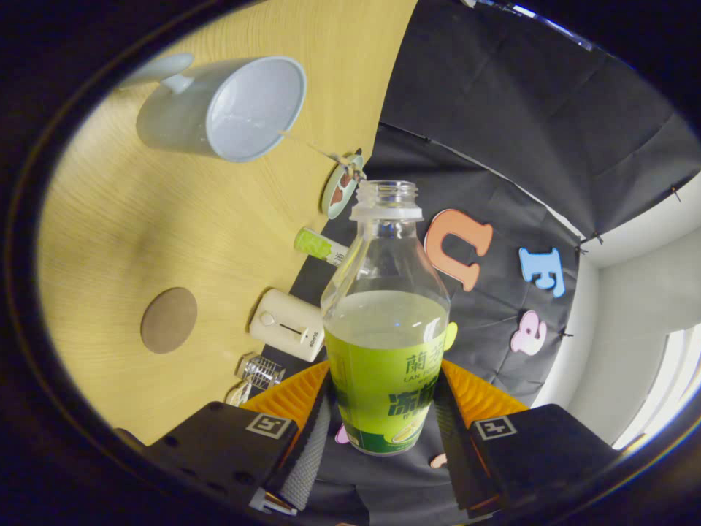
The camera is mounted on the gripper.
Check which of the point at (307, 378) and the point at (288, 405) is farther from the camera. Answer in JSON. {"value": "point at (307, 378)"}
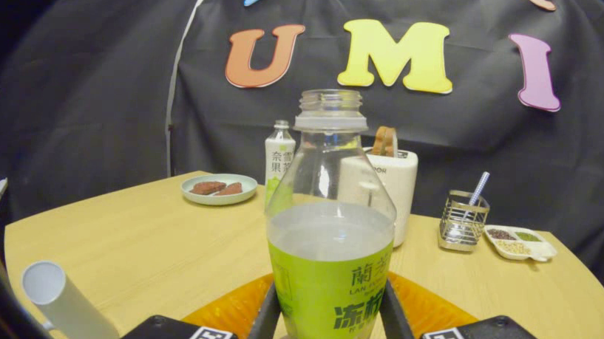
Check which of the point at (389, 244) and the point at (284, 337) is farther from the camera. Answer in JSON. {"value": "point at (284, 337)"}
